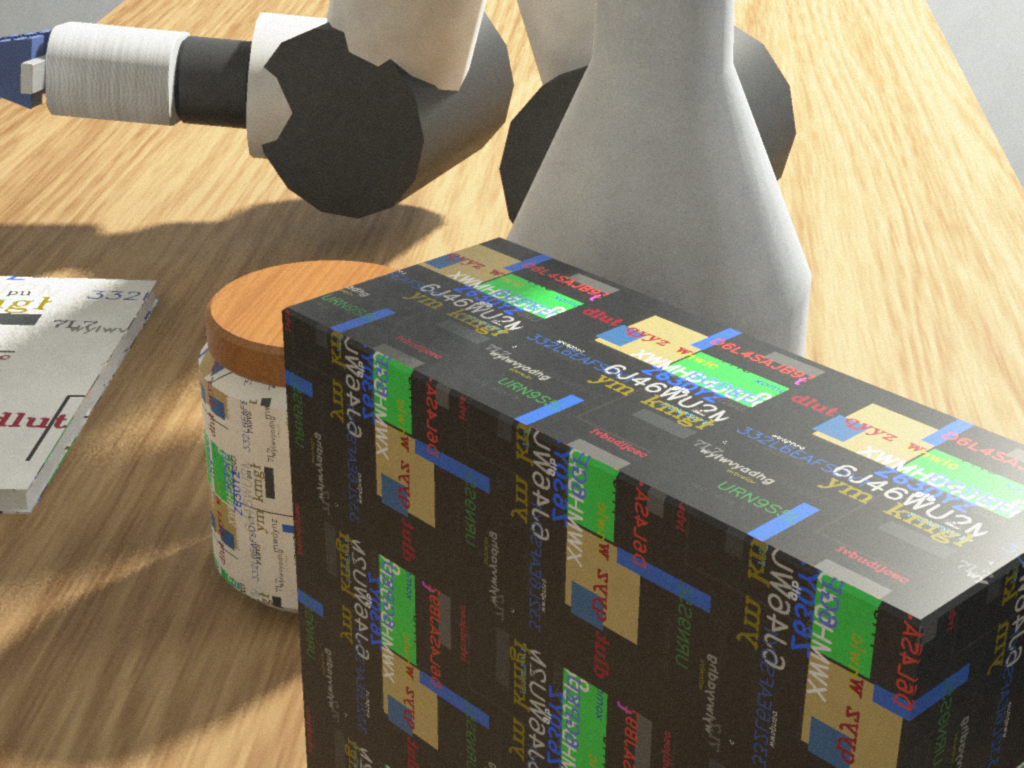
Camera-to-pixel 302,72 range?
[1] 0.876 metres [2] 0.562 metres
1
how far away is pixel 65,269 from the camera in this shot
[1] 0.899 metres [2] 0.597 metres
1
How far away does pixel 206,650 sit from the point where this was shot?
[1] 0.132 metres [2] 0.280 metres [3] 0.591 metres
3
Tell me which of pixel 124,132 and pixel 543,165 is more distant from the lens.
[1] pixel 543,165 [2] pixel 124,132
2
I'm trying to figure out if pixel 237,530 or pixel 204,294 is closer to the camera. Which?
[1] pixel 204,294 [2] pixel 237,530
2
